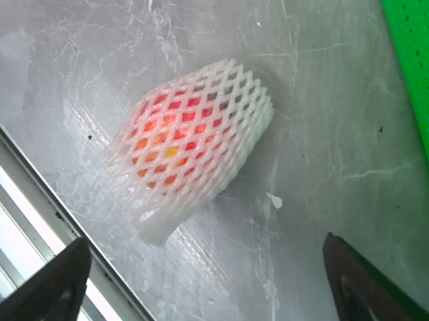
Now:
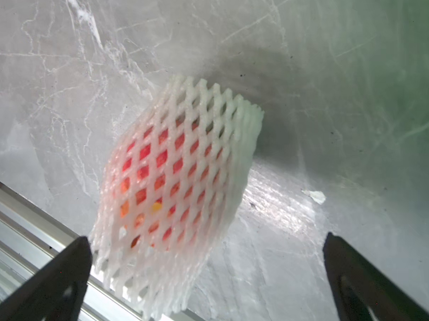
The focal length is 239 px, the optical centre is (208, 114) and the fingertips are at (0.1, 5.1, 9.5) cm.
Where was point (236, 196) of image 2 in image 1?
[228, 176]
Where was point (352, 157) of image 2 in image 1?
[310, 180]
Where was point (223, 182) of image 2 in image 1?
[226, 160]
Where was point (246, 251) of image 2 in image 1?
[202, 231]
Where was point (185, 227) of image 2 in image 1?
[186, 182]
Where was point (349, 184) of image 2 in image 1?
[302, 200]
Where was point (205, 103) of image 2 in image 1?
[248, 88]
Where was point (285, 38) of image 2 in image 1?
[295, 75]
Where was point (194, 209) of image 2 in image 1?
[198, 170]
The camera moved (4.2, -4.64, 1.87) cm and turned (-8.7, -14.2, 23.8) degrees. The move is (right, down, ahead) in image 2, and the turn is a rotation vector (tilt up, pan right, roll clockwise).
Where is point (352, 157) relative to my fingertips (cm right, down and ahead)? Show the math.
Match in image 1: (310, 180)
Lens distortion: small
With the camera's turn undone = (310, 180) rotated by (8.7, 14.2, -23.8) degrees = (400, 84)
Shift in y = 84 − 157 = -73 px
Pixels from centre = 84 − 114 = -30 px
Depth = (focal length × move down − pixels from centre × move ahead) ÷ shift = (239 × (-4.64) − (-30) × 1.87) ÷ (-73) = (-1108.96 − (-56.1)) ÷ (-73) = -1052.86 ÷ (-73) = 14.4 cm
Right of the camera ≈ 8.7 cm
Down from the camera ≈ 2.4 cm
Offset = (right, down, depth) − fingertips = (8.7, 2.4, 14.4) − (0.1, 5.1, 9.5) = (8.6, -2.7, 4.9) cm
Between the fingers? no
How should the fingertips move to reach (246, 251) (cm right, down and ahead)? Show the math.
Match in image 1: (202, 231)
Lens distortion: small
With the camera's turn undone = (202, 231) rotated by (8.7, 14.2, -23.8) degrees = (300, 175)
Shift in y = 175 − 251 = -76 px
Pixels from centre = 175 − 114 = 61 px
Depth = (focal length × move down − pixels from centre × move ahead) ÷ shift = (239 × (-4.64) − 61 × 1.87) ÷ (-76) = (-1108.96 − 114.07) ÷ (-76) = -1223.03 ÷ (-76) = 16.1 cm
Right of the camera ≈ 2.6 cm
Down from the camera ≈ 8.6 cm
Offset = (right, down, depth) − fingertips = (2.6, 8.6, 16.1) − (0.1, 5.1, 9.5) = (2.5, 3.5, 6.6) cm
Between the fingers? no
